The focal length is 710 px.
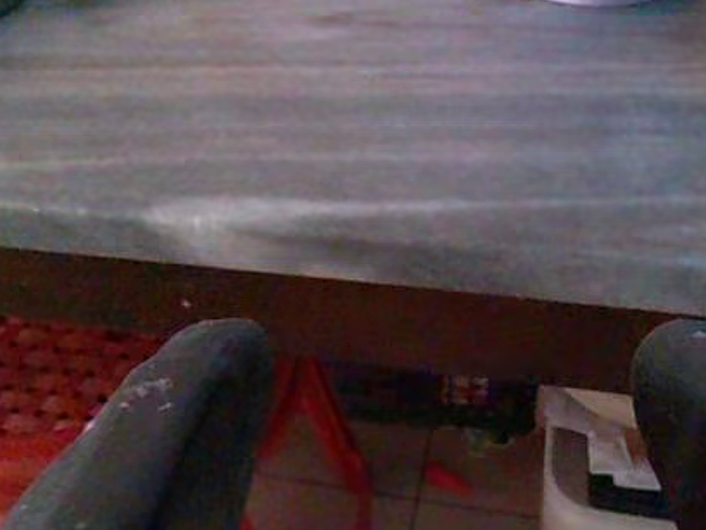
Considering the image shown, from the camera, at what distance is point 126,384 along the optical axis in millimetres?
77

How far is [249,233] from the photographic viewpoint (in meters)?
0.175

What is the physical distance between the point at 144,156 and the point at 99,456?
0.147 meters

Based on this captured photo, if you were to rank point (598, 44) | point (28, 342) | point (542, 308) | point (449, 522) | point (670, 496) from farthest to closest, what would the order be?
point (449, 522) > point (28, 342) > point (598, 44) > point (542, 308) > point (670, 496)

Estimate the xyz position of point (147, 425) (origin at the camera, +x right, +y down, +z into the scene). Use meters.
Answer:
(-0.020, 0.016, 0.069)

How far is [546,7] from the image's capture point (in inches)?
9.82

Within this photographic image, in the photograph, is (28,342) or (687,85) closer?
(687,85)

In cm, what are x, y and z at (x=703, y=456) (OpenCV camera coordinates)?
(4.0, 2.2, 7.5)

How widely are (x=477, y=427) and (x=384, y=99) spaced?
663 millimetres

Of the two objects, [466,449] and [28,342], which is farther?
[466,449]

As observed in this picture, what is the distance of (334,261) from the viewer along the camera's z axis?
0.173 meters

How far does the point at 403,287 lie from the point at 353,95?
0.234 ft

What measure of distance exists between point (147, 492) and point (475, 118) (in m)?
0.158

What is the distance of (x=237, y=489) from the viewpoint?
0.279ft

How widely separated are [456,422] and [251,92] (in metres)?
0.662

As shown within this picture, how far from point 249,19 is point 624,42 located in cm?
13.1

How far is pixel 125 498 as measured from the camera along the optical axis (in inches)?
2.41

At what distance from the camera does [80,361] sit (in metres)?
0.446

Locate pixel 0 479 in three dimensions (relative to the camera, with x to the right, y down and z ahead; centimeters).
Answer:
(-20.3, 12.4, 41.5)

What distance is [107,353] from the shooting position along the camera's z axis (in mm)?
449

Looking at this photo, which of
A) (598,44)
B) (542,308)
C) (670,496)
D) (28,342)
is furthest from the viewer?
(28,342)

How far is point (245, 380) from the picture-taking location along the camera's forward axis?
0.288 feet

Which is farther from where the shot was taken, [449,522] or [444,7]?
[449,522]
